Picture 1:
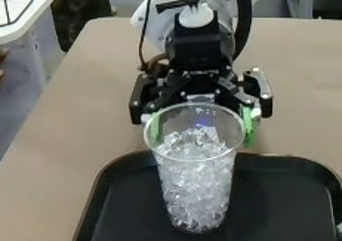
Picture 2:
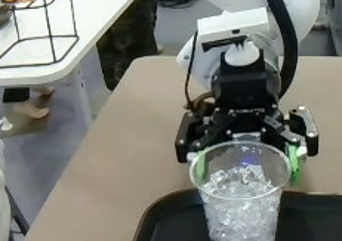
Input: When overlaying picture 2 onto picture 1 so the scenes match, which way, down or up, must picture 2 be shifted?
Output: Up
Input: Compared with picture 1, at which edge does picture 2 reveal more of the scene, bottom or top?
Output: Top
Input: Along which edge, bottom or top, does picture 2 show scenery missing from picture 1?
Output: Top
